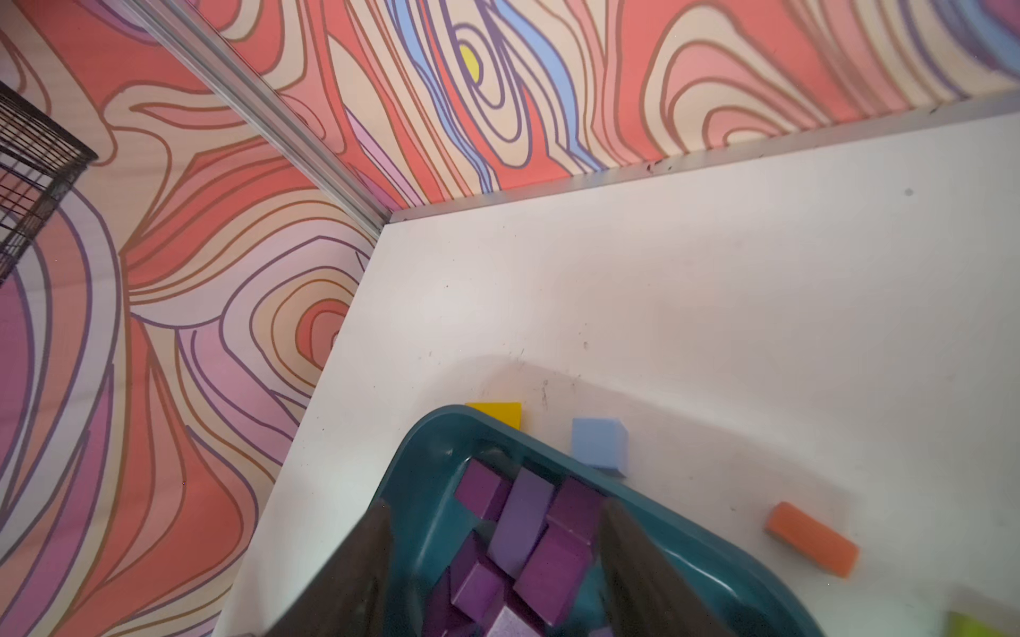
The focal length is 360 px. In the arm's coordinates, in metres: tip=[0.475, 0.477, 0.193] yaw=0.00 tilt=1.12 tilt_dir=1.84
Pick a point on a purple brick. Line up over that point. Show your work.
Purple brick: pixel (522, 521)
Where the gripper would land: (629, 552)
Error right in the picture ≈ -0.065 m
Error up in the picture ≈ 0.018 m
Picture right, in the arm's axes = (cos(yaw), sin(yaw)) = (cos(0.00), sin(0.00)) = (1.000, 0.000)
Picture up, in the arm's axes = (-sin(yaw), cos(yaw)) = (0.000, 1.000)
Move = error right × picture right + error up × picture up = -0.065 × (1.000, 0.000) + 0.018 × (0.000, 1.000) = (-0.065, 0.018) m
Goal = tip + move = (0.475, 0.477) + (-0.065, 0.018) = (0.410, 0.495) m
Distance to move = √((-0.065)² + 0.018²) = 0.067 m
Already lined up (within 0.02 m)? 0.067 ≥ 0.02, so no
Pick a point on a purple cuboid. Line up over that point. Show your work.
Purple cuboid: pixel (476, 578)
Where the gripper would land: (629, 552)
Error right in the picture ≈ -0.095 m
Error up in the picture ≈ -0.014 m
Picture right, in the arm's axes = (cos(yaw), sin(yaw)) = (cos(0.00), sin(0.00)) = (1.000, 0.000)
Picture up, in the arm's axes = (-sin(yaw), cos(yaw)) = (0.000, 1.000)
Move = error right × picture right + error up × picture up = -0.095 × (1.000, 0.000) + (-0.014) × (0.000, 1.000) = (-0.095, -0.014) m
Goal = tip + move = (0.475, 0.477) + (-0.095, -0.014) = (0.380, 0.463) m
Distance to move = √((-0.095)² + (-0.014)²) = 0.096 m
Already lined up (within 0.02 m)? 0.096 ≥ 0.02, so no
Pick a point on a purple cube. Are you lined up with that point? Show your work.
Purple cube: pixel (483, 489)
Where the gripper would land: (629, 552)
Error right in the picture ≈ -0.089 m
Error up in the picture ≈ 0.036 m
Picture right, in the arm's axes = (cos(yaw), sin(yaw)) = (cos(0.00), sin(0.00)) = (1.000, 0.000)
Picture up, in the arm's axes = (-sin(yaw), cos(yaw)) = (0.000, 1.000)
Move = error right × picture right + error up × picture up = -0.089 × (1.000, 0.000) + 0.036 × (0.000, 1.000) = (-0.089, 0.036) m
Goal = tip + move = (0.475, 0.477) + (-0.089, 0.036) = (0.386, 0.513) m
Distance to move = √((-0.089)² + 0.036²) = 0.096 m
Lined up (within 0.02 m)? 0.096 ≥ 0.02, so no
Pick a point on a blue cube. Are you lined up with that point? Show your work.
Blue cube: pixel (600, 434)
Where the gripper would land: (629, 552)
Error right in the picture ≈ -0.001 m
Error up in the picture ≈ 0.061 m
Picture right, in the arm's axes = (cos(yaw), sin(yaw)) = (cos(0.00), sin(0.00)) = (1.000, 0.000)
Picture up, in the arm's axes = (-sin(yaw), cos(yaw)) = (0.000, 1.000)
Move = error right × picture right + error up × picture up = -0.001 × (1.000, 0.000) + 0.061 × (0.000, 1.000) = (-0.001, 0.061) m
Goal = tip + move = (0.475, 0.477) + (-0.001, 0.061) = (0.474, 0.538) m
Distance to move = √((-0.001)² + 0.061²) = 0.061 m
Lined up (within 0.02 m)? 0.061 ≥ 0.02, so no
